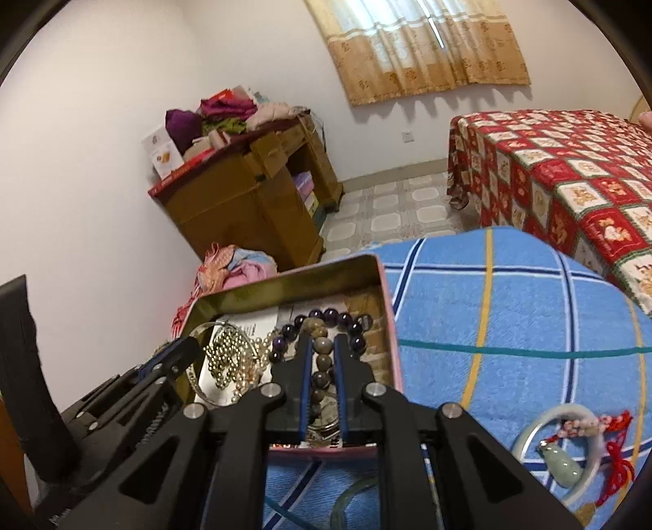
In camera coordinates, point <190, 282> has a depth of 123 centimetres.
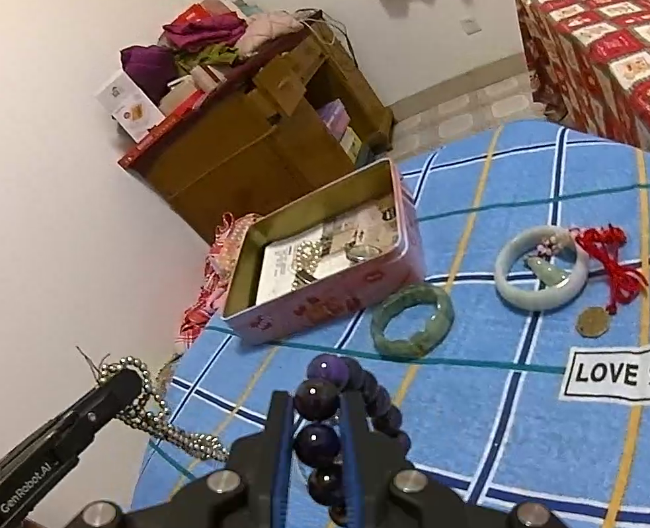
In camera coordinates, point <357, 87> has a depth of 193 centimetres.
